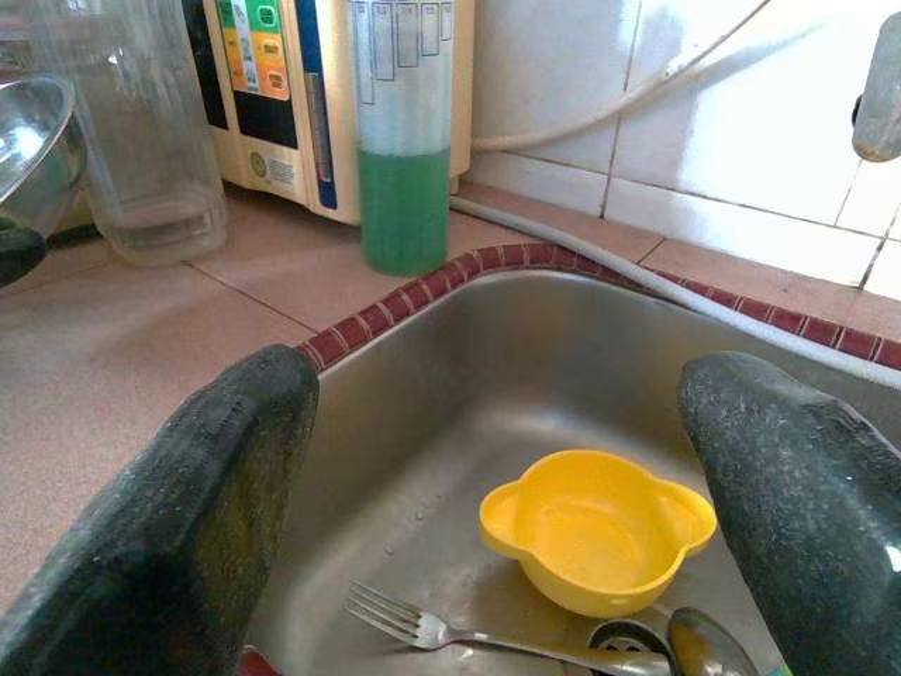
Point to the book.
not in frame
Does the photo show a spoon? Yes or no?
yes
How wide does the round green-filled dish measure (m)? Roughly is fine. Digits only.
not found
Where in the image do you see a yellow lobed dish, and how far from the camera (in m)?
column 600, row 527, 0.38 meters
Give a pixel on a fork, and its distance along the optical axis in m.
column 428, row 631, 0.34 meters
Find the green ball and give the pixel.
not in this picture
